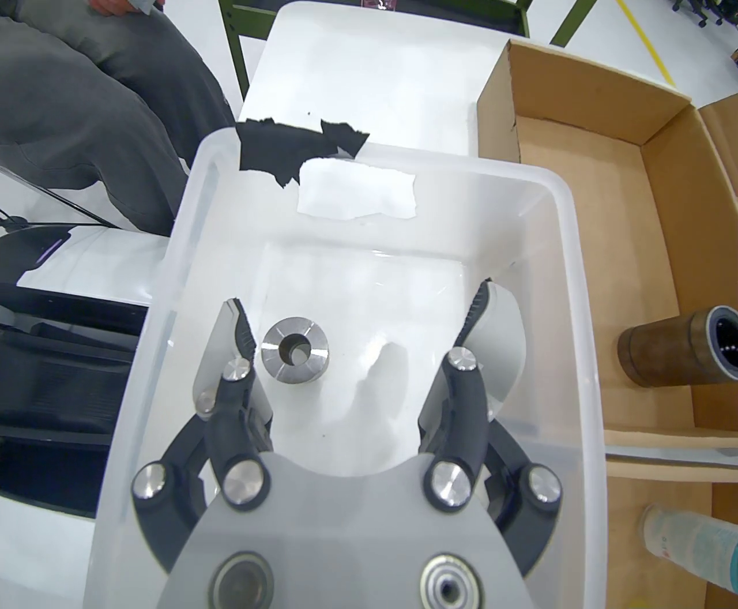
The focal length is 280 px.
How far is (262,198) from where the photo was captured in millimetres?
185

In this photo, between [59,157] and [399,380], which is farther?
[59,157]

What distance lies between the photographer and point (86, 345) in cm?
47.3

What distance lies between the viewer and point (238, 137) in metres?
0.14

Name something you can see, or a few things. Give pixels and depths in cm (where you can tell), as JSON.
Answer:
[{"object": "clear plastic bin", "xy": [571, 241]}, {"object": "silver metal bushing", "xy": [294, 348], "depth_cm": 16.9}, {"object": "brown cylinder", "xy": [681, 351]}]

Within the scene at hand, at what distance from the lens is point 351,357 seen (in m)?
0.21

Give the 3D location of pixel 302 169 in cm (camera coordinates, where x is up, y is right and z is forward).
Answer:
(7.2, -3.2, 15.7)

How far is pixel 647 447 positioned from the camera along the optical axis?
5.38 inches

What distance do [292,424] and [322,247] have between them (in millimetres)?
138

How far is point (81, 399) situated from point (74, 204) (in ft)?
1.57

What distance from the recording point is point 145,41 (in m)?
0.39

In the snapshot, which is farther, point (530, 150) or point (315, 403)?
point (530, 150)

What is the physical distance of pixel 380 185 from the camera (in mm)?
163

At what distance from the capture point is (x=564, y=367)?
0.12 m

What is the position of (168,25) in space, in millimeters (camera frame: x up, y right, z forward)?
(450, -312, 416)

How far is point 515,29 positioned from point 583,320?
90.7 cm

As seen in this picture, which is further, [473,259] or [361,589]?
[473,259]

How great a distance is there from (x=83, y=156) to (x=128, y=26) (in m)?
0.21
